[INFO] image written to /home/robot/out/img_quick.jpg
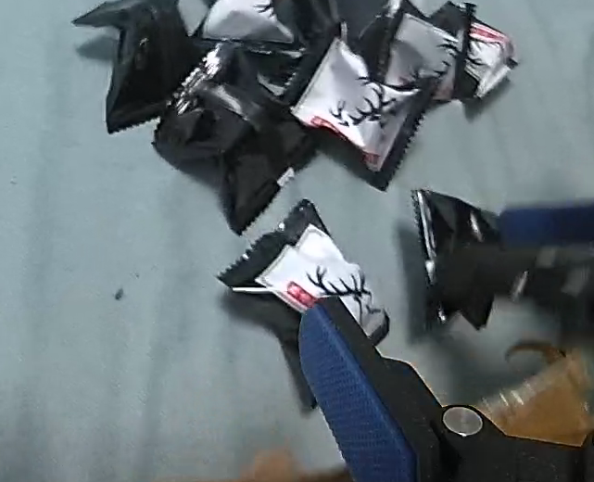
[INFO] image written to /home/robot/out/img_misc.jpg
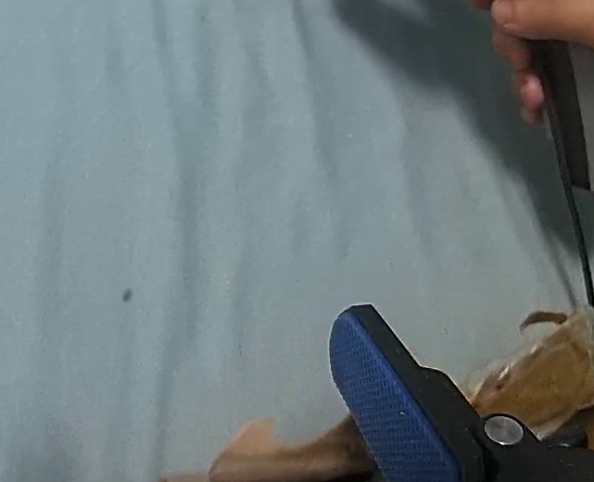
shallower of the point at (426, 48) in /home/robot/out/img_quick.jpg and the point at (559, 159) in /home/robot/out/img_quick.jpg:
the point at (426, 48) in /home/robot/out/img_quick.jpg
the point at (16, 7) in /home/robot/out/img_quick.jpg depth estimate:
22.9 cm
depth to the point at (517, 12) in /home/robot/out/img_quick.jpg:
37.8 cm
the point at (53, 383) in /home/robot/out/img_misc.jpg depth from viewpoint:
19.5 cm
